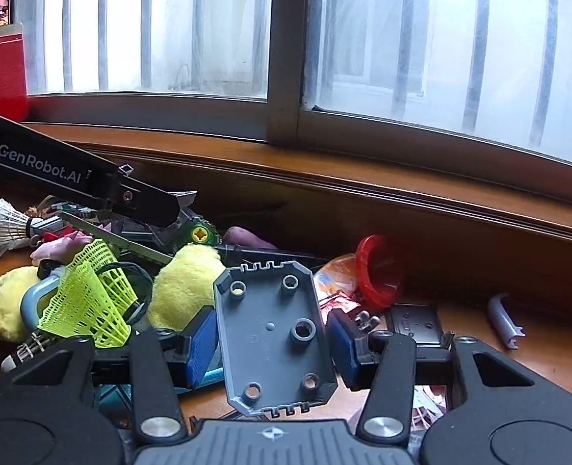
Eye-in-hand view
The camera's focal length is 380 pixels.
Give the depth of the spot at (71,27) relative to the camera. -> 25.4 inches
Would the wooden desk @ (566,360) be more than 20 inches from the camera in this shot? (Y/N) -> N
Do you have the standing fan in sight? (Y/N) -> N
